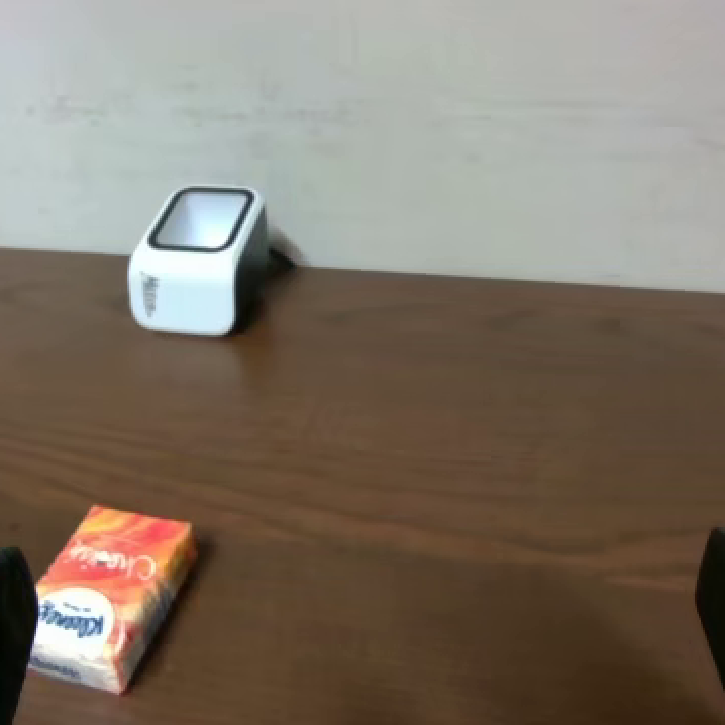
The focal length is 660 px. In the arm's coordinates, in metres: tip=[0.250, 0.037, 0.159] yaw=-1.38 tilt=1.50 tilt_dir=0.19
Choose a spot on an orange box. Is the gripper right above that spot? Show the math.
Orange box: pixel (112, 580)
Going straight down, the gripper lands: below the image
Offset right in the image: about -0.106 m
Offset up in the image: about 0.128 m
Image right, in the arm's axes = (cos(yaw), sin(yaw)) = (cos(-1.38), sin(-1.38)) = (0.190, -0.982)
Image up, in the arm's axes = (-sin(yaw), cos(yaw)) = (0.982, 0.190)
Move = offset right * image right + offset up * image up = -0.106 * (0.190, -0.982) + 0.128 * (0.982, 0.190) = (0.106, 0.128) m
Goal = tip + move = (0.250, 0.037) + (0.106, 0.128) = (0.356, 0.165) m
Distance to move = sqrt(0.106^2 + 0.128^2) = 0.166 m
Lined up (within 0.02 m)? 0.166 >= 0.02, so no
